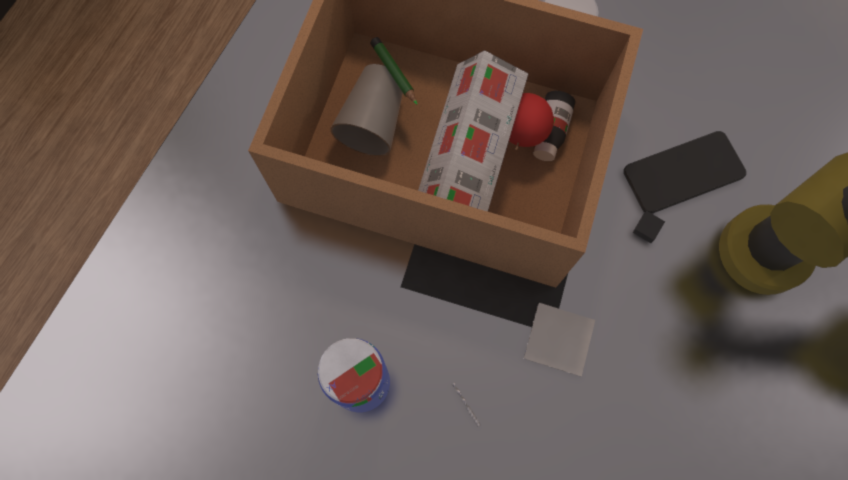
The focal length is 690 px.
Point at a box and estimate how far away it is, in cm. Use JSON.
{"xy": [474, 131], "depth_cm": 84.0}
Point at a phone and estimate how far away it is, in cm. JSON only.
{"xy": [684, 172], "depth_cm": 96.1}
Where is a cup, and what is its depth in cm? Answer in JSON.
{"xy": [369, 113], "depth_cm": 89.9}
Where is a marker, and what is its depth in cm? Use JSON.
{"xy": [393, 69], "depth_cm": 91.4}
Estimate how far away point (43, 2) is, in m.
2.097
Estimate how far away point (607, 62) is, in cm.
90.4
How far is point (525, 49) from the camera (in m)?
0.934
